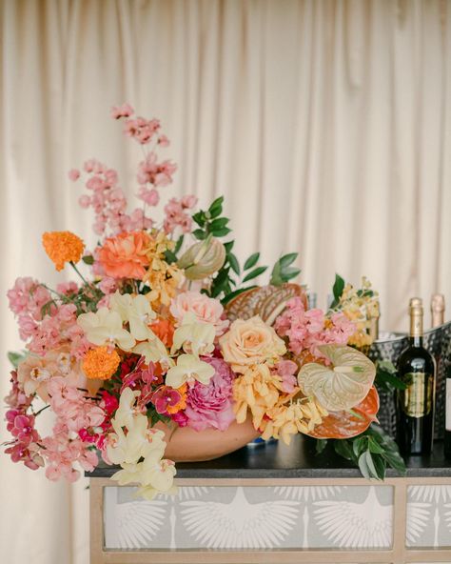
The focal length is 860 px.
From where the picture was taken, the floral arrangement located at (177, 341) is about 142.6 cm away.
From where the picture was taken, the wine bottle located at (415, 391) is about 172.1 cm away.
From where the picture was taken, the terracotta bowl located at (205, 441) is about 162.2 cm away.
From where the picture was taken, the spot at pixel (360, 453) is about 162.0 cm away.
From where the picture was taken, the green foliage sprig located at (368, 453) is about 161.3 cm away.
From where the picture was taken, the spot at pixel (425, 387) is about 172.5 cm away.
